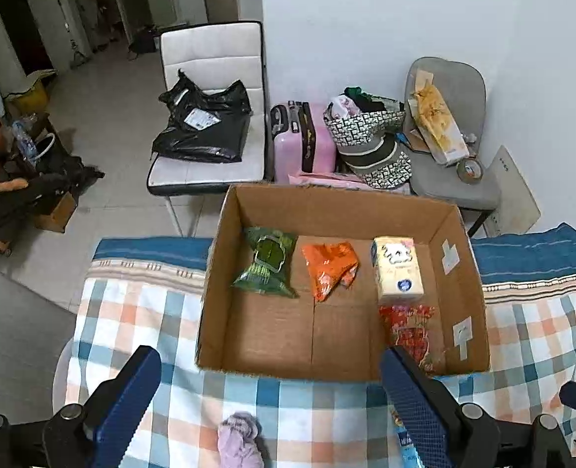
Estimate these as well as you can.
How far away does the pink suitcase at pixel (302, 144) sit from the point where this was shot? Tell me briefly.
That's 106.0 centimetres.

Could you tell me how far apart the pink suitcase at pixel (302, 144) and the grey chair at pixel (450, 173) really are? Tell me briefly.
Looks like 58.6 centimetres.

whats closer to the camera the pink sock at pixel (242, 456) or the checked cloth at pixel (317, 422)
Tell me briefly.
the pink sock

Is the white chair at pixel (213, 60) more than 60 centimetres from where the picture was taken? (Y/N)
Y

Can you tell if the pale tiled floor at pixel (109, 125) is closer to the camera than the grey chair at pixel (450, 173)? (Y/N)
N

In the actual world, the pink sock at pixel (242, 456) is how far from the white chair at pixel (213, 60)? Tell me briefly.
I'd say 122.5 centimetres.

